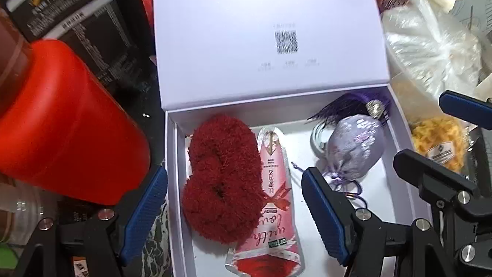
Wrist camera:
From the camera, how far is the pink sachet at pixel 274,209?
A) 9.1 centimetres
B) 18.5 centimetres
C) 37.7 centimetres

B

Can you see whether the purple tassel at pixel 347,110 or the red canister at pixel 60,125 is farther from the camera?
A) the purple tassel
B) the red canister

A

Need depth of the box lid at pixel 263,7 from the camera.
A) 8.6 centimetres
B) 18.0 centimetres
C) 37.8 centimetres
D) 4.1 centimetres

B

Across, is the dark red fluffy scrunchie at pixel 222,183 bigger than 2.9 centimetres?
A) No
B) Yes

B

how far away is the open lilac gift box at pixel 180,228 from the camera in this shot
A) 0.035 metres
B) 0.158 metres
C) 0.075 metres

B

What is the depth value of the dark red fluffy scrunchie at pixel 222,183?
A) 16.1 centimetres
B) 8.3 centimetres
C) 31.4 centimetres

A

